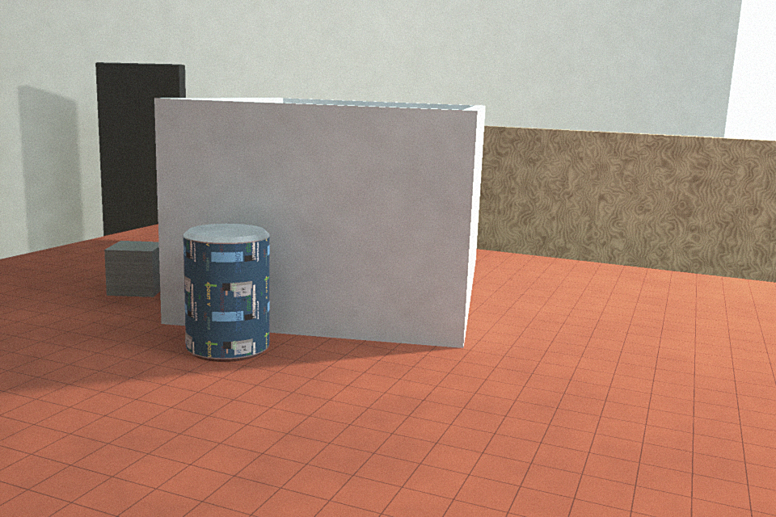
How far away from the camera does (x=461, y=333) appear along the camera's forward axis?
2.310 feet

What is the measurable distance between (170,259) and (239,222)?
82 millimetres

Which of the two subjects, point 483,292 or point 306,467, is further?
point 483,292

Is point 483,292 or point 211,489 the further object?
point 483,292

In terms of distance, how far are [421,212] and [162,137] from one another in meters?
0.254

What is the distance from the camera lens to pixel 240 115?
0.691 m

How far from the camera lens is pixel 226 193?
70.8 centimetres

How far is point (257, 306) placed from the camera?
650 millimetres

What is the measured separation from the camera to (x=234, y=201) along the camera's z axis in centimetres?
70.9

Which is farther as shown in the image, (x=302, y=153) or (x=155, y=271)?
(x=155, y=271)

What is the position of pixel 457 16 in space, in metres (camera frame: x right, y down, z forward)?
(0.411, -1.441, 4.461)

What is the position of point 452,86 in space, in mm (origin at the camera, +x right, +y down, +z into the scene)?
(390, -1042, 4546)

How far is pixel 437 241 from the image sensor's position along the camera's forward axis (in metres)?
0.689

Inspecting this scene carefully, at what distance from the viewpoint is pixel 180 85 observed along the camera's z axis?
2936mm

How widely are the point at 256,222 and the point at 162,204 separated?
9.4 cm

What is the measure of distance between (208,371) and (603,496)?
333 mm

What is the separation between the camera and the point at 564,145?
4.067 ft
